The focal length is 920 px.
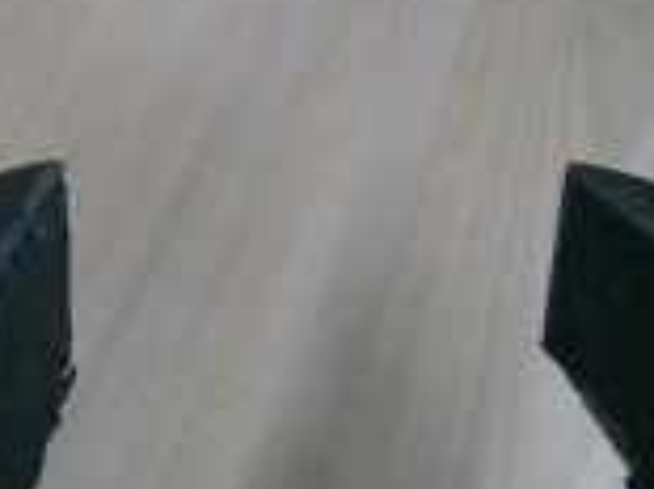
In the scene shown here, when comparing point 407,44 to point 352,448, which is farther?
point 407,44

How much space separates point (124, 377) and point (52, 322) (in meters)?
0.080

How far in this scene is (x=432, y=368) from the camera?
174 mm

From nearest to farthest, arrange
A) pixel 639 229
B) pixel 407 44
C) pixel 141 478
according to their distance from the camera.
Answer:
pixel 639 229
pixel 141 478
pixel 407 44

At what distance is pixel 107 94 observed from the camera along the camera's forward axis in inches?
7.75

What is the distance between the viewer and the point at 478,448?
168mm

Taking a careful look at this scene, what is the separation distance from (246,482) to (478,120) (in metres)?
0.090

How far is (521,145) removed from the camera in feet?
0.646

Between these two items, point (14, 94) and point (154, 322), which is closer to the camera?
point (154, 322)

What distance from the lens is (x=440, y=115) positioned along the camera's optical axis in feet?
0.654

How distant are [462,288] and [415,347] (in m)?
0.016

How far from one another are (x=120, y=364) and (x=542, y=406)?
0.253 ft

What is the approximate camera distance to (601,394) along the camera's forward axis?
9.8 cm

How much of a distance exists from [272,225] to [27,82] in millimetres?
65

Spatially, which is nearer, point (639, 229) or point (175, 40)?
point (639, 229)

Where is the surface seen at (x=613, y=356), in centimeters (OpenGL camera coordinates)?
(2.8, -1.1, -9.6)

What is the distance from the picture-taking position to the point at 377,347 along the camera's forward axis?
0.175 m

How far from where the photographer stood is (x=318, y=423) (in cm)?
16.8

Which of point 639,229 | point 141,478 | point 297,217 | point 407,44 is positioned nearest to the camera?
point 639,229

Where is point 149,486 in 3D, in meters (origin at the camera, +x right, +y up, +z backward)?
(-0.031, -0.042, -0.161)

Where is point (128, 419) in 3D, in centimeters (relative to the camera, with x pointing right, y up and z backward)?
(-3.6, -3.2, -16.6)

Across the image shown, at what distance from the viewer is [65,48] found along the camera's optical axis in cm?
20.2

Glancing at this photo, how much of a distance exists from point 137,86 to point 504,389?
0.099 metres
